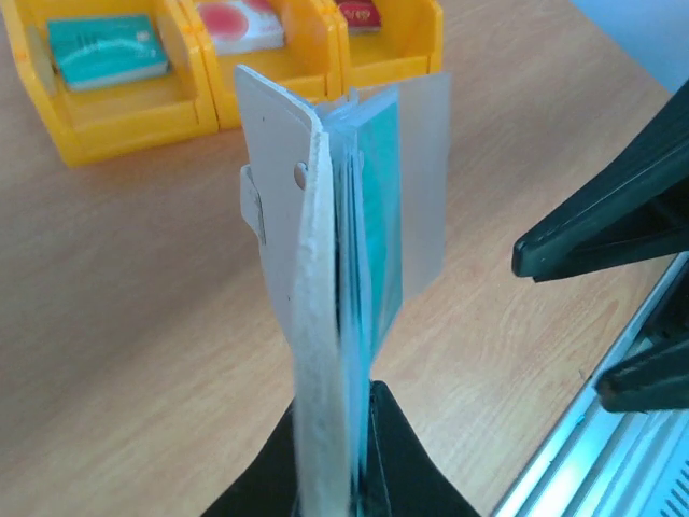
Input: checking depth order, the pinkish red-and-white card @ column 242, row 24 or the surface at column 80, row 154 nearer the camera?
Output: the surface at column 80, row 154
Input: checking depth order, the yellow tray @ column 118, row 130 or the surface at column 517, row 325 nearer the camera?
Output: the yellow tray @ column 118, row 130
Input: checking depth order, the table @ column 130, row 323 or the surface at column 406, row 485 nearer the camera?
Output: the surface at column 406, row 485
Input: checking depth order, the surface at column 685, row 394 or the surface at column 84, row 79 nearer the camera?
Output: the surface at column 685, row 394
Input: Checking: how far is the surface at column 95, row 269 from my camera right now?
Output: ~317 millimetres
